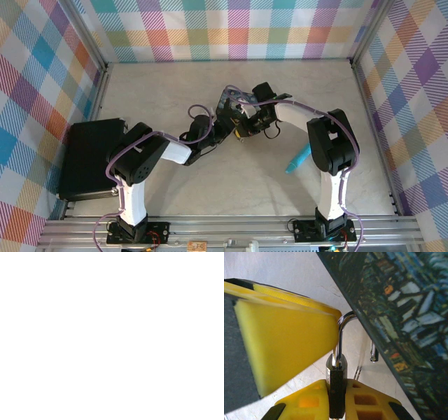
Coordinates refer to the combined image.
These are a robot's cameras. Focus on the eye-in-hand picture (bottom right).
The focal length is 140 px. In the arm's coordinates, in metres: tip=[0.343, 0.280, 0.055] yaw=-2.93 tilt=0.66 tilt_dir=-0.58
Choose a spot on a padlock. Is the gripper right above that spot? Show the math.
Padlock: at (336, 392)
Spot straight below the gripper: (358, 373)
Offset right in the picture: about 0.008 m (measured parallel to the ground, though from here the point appears left of the landing spot)
Offset up in the picture: about 0.004 m
Picture right, in the arm's axes = (cos(yaw), sin(yaw)) = (cos(-2.93), sin(-2.93)) = (-0.978, -0.210)
Picture up, in the arm's axes = (-sin(yaw), cos(yaw)) = (0.210, -0.978)
Move = offset right * picture right + offset up * picture up = 0.008 * (-0.978, -0.210) + 0.004 * (0.210, -0.978) = (-0.007, -0.006) m
Goal = tip + move = (0.343, 0.280) + (-0.007, -0.006) = (0.336, 0.274) m
Distance to move = sqrt((-0.007)^2 + (-0.006)^2) = 0.009 m
Lined up (within 0.02 m)? 0.009 < 0.02, so yes
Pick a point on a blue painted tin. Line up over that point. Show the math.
Blue painted tin: at (406, 304)
Spot straight below the gripper: (358, 373)
Offset right in the picture: about 0.043 m
Offset up in the picture: about 0.045 m
Picture right, in the arm's axes = (cos(yaw), sin(yaw)) = (cos(-2.93), sin(-2.93)) = (-0.978, -0.210)
Picture up, in the arm's axes = (-sin(yaw), cos(yaw)) = (0.210, -0.978)
Move = offset right * picture right + offset up * picture up = 0.043 * (-0.978, -0.210) + 0.045 * (0.210, -0.978) = (-0.033, -0.053) m
Goal = tip + move = (0.343, 0.280) + (-0.033, -0.053) = (0.310, 0.227) m
Distance to move = sqrt((-0.033)^2 + (-0.053)^2) = 0.062 m
Lined up before moving (within 0.02 m)? 0.062 >= 0.02, so no
